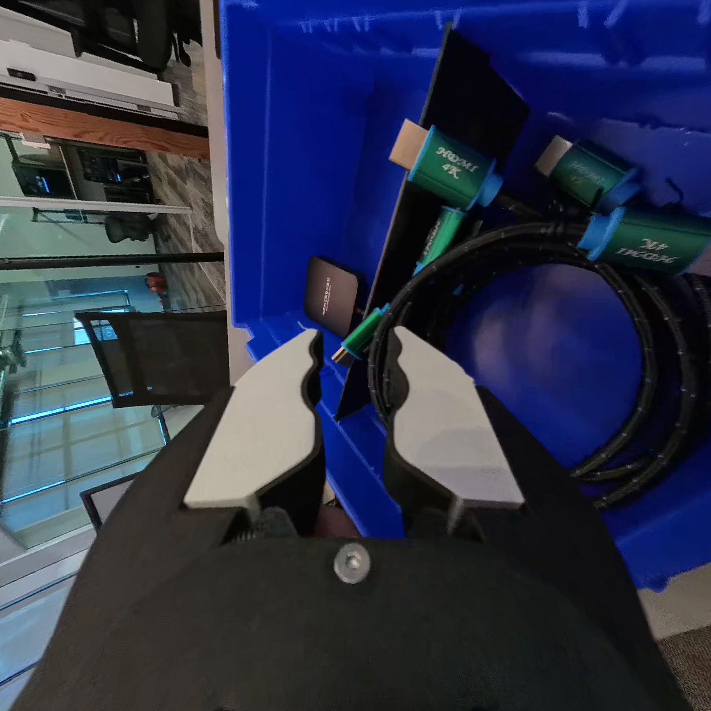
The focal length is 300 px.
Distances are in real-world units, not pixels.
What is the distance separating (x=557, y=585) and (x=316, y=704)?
41mm

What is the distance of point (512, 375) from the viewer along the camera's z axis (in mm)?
180

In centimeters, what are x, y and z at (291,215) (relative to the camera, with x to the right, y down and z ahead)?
(-5.2, -11.4, 24.3)

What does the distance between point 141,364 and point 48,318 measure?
5.682 m

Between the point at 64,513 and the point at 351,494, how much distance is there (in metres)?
5.604

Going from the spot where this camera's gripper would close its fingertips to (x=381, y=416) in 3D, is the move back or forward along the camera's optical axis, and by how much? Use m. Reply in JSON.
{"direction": "forward", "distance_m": 0.023}

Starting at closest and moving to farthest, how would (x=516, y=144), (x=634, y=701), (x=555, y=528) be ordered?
(x=634, y=701) < (x=555, y=528) < (x=516, y=144)

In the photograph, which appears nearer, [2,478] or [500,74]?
[500,74]

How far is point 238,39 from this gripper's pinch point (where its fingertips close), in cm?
18.2

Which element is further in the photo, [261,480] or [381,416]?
[381,416]

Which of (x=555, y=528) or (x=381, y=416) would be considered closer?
(x=555, y=528)

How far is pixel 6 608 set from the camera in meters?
3.298

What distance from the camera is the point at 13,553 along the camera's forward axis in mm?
3359

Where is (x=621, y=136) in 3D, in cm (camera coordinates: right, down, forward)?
(10.9, -9.0, 12.2)

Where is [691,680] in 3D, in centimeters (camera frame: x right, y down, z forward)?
(79.3, 76.7, 70.3)

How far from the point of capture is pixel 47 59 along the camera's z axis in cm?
240.9

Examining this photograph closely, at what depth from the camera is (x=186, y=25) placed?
1490mm

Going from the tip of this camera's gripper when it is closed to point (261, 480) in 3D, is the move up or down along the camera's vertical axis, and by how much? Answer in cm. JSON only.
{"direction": "down", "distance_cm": 3.8}

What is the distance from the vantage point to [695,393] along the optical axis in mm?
110

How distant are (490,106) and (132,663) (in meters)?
0.188

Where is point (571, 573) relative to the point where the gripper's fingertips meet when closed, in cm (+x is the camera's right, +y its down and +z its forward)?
(3.7, 4.8, -9.2)

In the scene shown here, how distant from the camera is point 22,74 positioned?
2.357m

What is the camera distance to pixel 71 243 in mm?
4574

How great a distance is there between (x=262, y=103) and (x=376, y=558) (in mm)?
249

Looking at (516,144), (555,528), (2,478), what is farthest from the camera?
(2,478)

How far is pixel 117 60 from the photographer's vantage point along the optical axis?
1.340m

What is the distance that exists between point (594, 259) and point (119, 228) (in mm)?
6077
